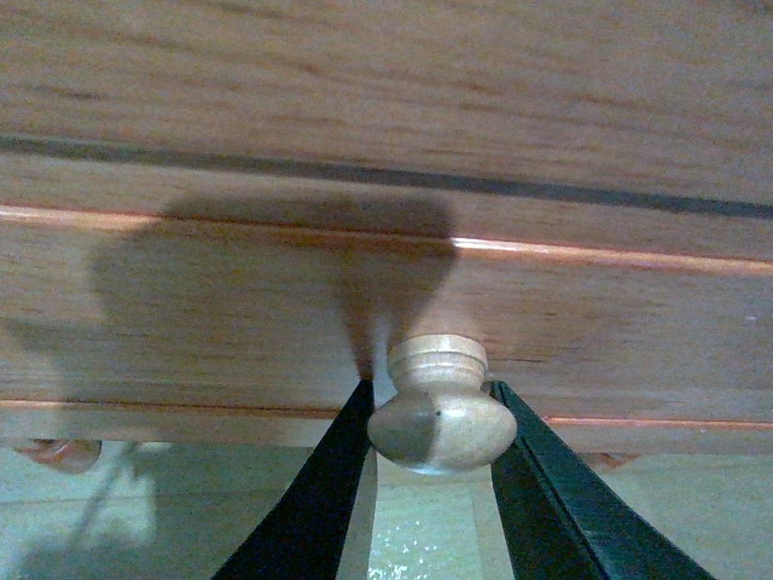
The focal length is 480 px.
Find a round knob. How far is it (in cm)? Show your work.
Pixel: (443, 423)
Opposite edges: (403, 342), (461, 470)
Span in pixels = √((461 - 403)² + (470 - 342)²) = 141 px
Actual span ≈ 2.2 cm
Depth = focal length × actual span / span in pixels = 480 × 2.2 / 141 = 7.5 cm
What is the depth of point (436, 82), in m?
0.041
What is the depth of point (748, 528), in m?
0.403
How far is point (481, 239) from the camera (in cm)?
6.0
